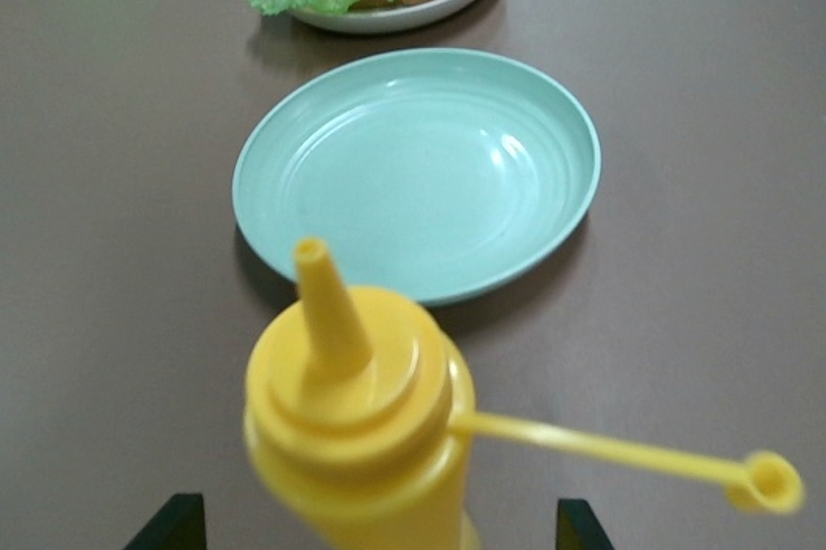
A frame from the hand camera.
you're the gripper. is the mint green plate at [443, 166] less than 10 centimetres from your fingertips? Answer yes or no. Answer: No
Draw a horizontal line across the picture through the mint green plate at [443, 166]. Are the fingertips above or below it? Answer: Below
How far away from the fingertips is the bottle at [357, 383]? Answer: 2.8 inches
